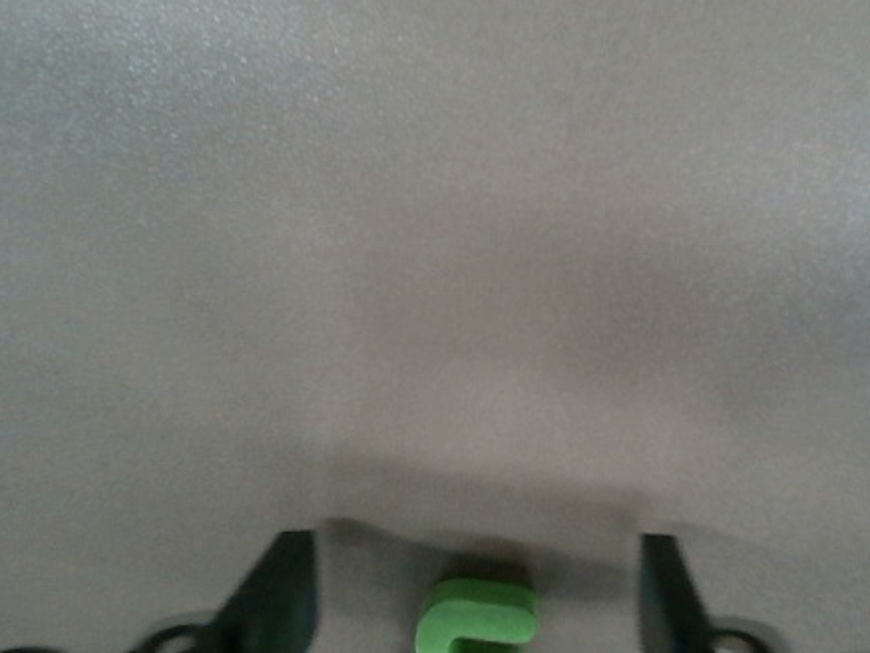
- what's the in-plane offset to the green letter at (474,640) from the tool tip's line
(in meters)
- Left by 0.000 meters; down by 0.009 meters
